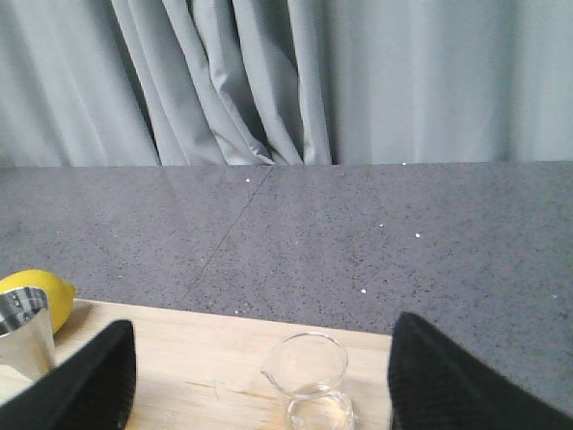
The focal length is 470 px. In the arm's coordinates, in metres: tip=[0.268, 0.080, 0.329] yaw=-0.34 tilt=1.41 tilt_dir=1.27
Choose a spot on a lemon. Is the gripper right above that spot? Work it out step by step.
Lemon: pixel (59, 289)
Spot straight below the gripper: below the image
Gap right in the image ≈ -0.215 m
Gap up in the image ≈ 0.251 m
Image right, in the arm's axes = (cos(yaw), sin(yaw)) = (cos(-0.34), sin(-0.34)) = (0.943, -0.333)
Image up, in the arm's axes = (-sin(yaw), cos(yaw)) = (0.333, 0.943)
Move = gap right × image right + gap up × image up = -0.215 × (0.943, -0.333) + 0.251 × (0.333, 0.943) = (-0.119, 0.308) m
Target = tip + move = (0.268, 0.080) + (-0.119, 0.308) = (0.149, 0.388) m
Length of the move = √((-0.119)² + 0.308²) = 0.330 m
Lined up (within 0.02 m)? 0.330 ≥ 0.02, so no
